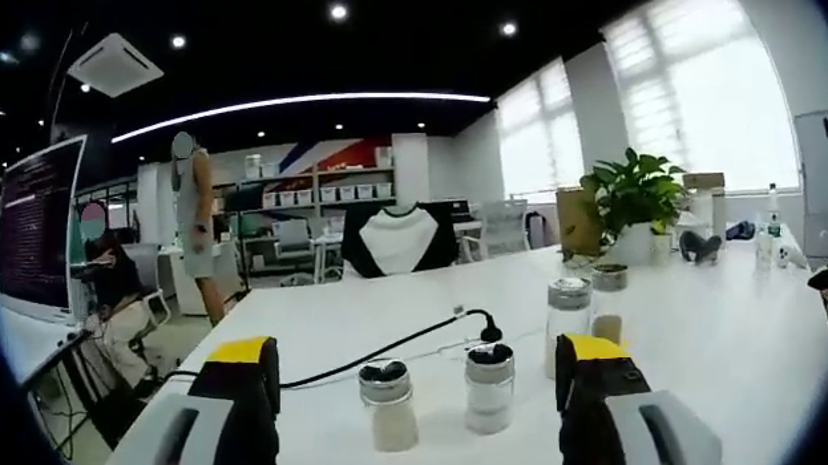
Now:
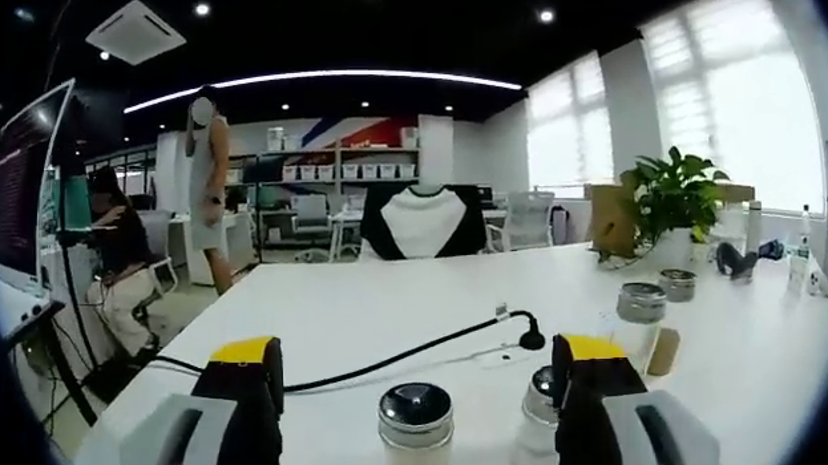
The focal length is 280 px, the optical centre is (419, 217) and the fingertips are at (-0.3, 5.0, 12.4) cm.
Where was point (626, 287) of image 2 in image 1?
[558, 282]
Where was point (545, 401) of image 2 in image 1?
[481, 368]
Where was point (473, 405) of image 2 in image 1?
[441, 389]
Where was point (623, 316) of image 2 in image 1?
[555, 306]
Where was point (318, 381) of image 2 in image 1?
[309, 378]
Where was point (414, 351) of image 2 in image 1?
[387, 348]
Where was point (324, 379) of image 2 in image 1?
[315, 375]
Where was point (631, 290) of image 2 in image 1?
[562, 284]
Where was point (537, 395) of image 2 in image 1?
[473, 365]
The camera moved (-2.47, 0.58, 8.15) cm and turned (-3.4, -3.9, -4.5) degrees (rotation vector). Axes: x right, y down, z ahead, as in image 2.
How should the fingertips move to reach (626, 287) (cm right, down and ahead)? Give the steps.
Match in image 1: (558, 282)
Lens distortion: too large to triangulate
Depth ≈ 21.4 cm
Right of the camera ≈ 20.6 cm
Down from the camera ≈ 7.0 cm
From the fingertips = (right, down, depth) - fingertips = (20.6, 7.0, 21.4) - (-0.3, 5.0, 12.4) = (20.9, 2.0, 9.0) cm
Between the fingers? no
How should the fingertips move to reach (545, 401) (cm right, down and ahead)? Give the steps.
Match in image 1: (481, 368)
Lens distortion: too large to triangulate
Depth ≈ 13.3 cm
Right of the camera ≈ 7.9 cm
Down from the camera ≈ 11.6 cm
From the fingertips = (right, down, depth) - fingertips = (7.9, 11.6, 13.3) - (-0.3, 5.0, 12.4) = (8.2, 6.6, 0.9) cm
Between the fingers? no
